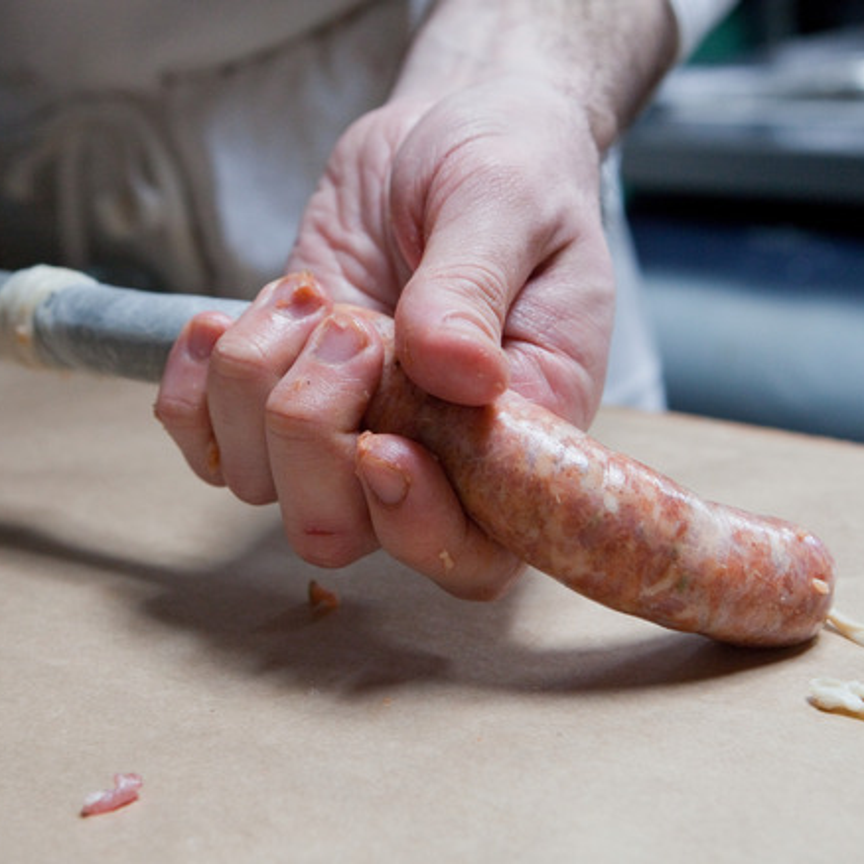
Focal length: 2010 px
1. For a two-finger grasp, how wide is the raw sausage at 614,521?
0.033m.
